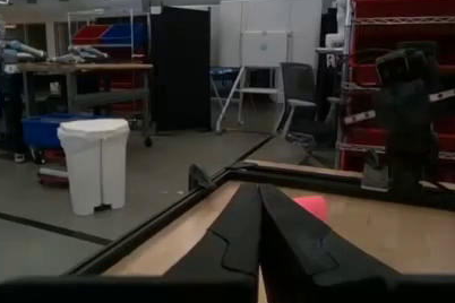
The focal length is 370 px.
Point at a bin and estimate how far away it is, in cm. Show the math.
Position in the image: (92, 138)
Edge pixels: (93, 120), (93, 211)
Apparent size = 211 - 120 = 91 px
Real size: about 63.2 cm
Distance = focal length * real size / apparent size = 370 * 63.2 / 91 = 257.0 cm
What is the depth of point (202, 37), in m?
5.00
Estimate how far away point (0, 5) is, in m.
5.54
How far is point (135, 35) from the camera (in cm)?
502.5
